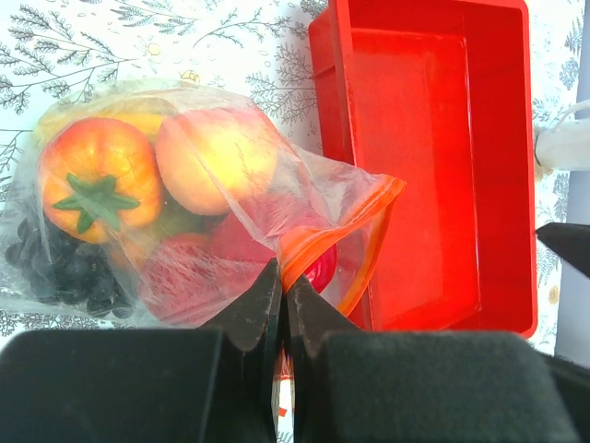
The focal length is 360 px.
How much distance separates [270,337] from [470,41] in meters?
0.55

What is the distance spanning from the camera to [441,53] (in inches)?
18.63

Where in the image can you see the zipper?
[377,232]

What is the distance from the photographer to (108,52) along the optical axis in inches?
11.70

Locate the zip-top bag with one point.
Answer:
(309, 197)

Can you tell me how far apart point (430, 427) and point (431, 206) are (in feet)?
1.62

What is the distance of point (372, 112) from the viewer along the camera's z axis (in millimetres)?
427

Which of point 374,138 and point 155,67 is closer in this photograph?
point 155,67

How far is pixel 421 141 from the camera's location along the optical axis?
0.47 meters

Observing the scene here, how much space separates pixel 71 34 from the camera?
0.933 ft

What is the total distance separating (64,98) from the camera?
0.28m

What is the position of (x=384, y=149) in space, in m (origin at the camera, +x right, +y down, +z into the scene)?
(0.118, -0.092, 0.440)

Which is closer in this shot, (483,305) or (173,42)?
(173,42)

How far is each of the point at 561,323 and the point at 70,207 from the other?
2.848ft

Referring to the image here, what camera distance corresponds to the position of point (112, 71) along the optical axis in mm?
300

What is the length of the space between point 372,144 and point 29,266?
0.36 metres

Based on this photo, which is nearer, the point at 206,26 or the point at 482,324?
the point at 206,26

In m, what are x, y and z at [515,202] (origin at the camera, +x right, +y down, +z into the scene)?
(0.306, -0.030, 0.480)

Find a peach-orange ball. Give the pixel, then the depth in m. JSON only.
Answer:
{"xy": [217, 157], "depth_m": 0.219}

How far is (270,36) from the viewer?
0.36 m
